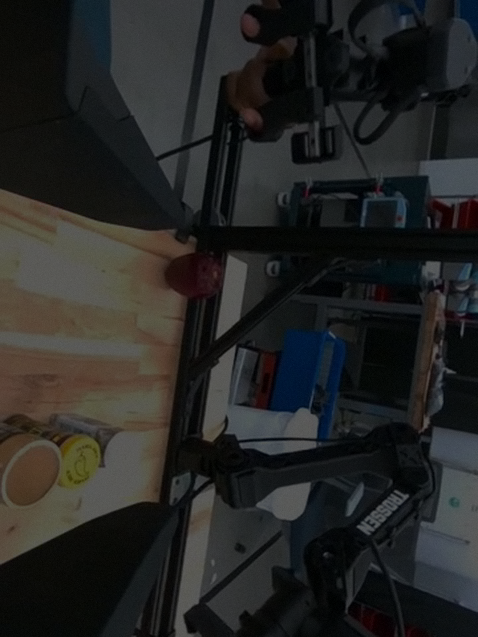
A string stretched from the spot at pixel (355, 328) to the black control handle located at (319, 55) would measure 3.32 metres.
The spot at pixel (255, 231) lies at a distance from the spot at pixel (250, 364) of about 1.63 metres.
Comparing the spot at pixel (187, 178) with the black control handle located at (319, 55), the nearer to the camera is the black control handle located at (319, 55).
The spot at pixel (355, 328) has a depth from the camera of 3.55 metres.
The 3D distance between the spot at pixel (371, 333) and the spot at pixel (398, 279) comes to 1.28 metres.
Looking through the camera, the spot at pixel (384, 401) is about 2.89 metres away.
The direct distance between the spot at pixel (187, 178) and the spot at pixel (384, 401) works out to 1.95 metres.
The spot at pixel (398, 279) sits 2.31 metres from the camera.
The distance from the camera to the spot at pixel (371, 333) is 3.53 metres.
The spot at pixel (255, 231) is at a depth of 0.67 metres.
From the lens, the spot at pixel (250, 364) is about 2.26 metres away.
